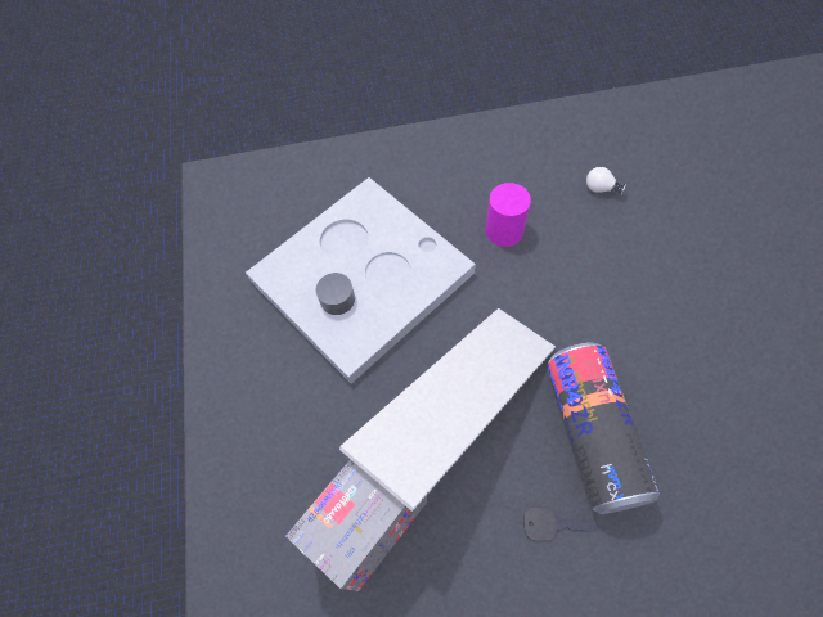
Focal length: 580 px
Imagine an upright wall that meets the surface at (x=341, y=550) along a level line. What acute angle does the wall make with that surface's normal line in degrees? 0
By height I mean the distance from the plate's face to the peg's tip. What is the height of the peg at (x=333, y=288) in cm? 2
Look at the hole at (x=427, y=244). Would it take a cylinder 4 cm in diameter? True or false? false
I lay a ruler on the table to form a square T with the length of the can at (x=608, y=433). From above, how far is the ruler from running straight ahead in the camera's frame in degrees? 79
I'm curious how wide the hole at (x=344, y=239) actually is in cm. 5
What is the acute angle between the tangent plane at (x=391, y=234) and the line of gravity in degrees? 90
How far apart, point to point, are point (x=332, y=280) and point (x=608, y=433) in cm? 28
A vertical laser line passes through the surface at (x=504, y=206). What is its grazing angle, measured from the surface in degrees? 89
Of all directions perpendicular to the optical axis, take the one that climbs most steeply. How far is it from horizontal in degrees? 27
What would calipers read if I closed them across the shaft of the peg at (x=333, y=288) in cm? 3
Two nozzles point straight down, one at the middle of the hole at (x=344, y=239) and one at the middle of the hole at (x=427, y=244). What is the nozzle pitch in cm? 9
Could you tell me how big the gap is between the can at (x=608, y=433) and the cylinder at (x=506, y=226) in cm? 14
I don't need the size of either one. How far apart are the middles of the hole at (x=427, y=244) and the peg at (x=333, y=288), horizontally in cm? 11
